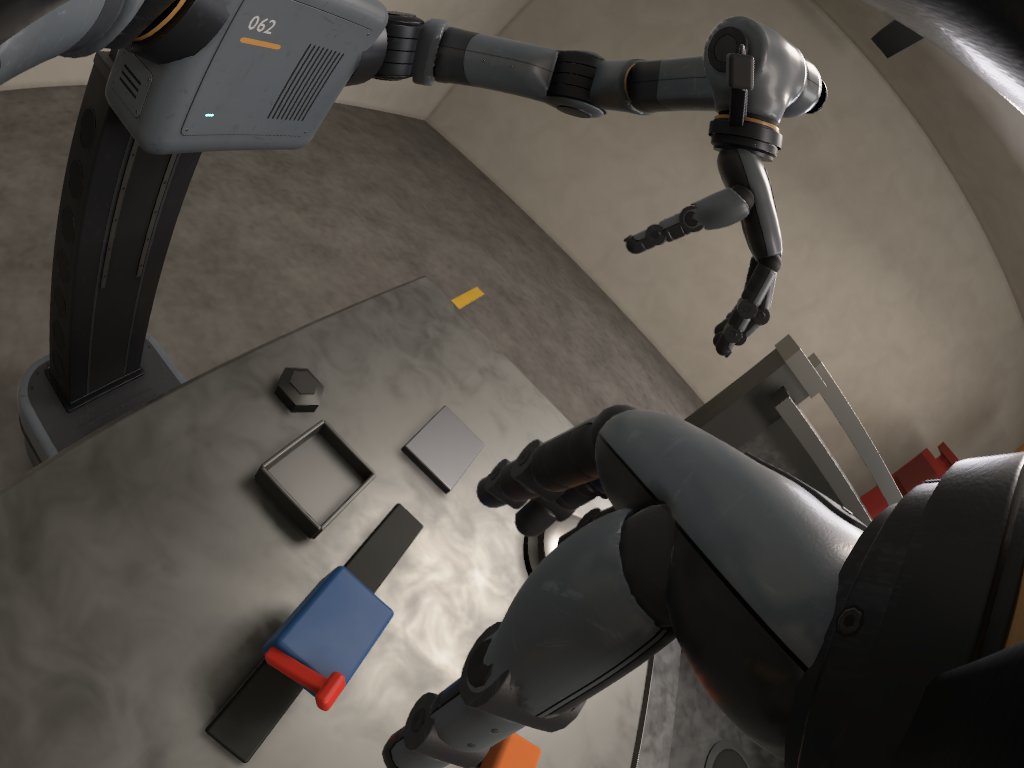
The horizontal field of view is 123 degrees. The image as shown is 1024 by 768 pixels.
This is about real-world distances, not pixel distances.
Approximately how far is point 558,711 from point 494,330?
2769 millimetres

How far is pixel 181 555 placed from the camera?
0.31 m

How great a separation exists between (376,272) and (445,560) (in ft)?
6.83

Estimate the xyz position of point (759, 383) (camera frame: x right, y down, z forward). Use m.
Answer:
(0.950, -0.002, 1.669)

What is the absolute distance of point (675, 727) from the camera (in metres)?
1.53

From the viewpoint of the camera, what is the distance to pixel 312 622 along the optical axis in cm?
29.0

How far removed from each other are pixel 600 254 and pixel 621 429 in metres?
5.29

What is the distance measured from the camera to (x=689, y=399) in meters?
4.98

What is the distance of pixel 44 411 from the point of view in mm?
657

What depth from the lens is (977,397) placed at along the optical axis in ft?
13.37

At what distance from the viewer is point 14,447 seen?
2.345 feet

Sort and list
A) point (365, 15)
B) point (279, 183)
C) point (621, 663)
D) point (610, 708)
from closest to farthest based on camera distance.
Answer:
point (621, 663)
point (365, 15)
point (610, 708)
point (279, 183)

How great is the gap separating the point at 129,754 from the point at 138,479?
230 mm

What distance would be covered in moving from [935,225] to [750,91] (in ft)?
19.29

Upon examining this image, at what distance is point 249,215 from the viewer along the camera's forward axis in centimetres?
189.7

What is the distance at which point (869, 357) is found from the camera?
14.754 feet

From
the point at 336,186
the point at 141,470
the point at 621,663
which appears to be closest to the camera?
the point at 621,663

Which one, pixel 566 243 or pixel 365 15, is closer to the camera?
pixel 365 15

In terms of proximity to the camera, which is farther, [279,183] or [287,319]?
[279,183]

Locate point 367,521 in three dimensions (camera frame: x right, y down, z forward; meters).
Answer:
(-0.152, 0.145, 0.475)

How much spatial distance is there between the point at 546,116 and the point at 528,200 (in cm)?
99.3

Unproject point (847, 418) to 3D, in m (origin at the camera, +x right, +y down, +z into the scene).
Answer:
(1.386, 0.143, 1.637)

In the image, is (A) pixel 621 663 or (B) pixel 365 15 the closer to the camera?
(A) pixel 621 663
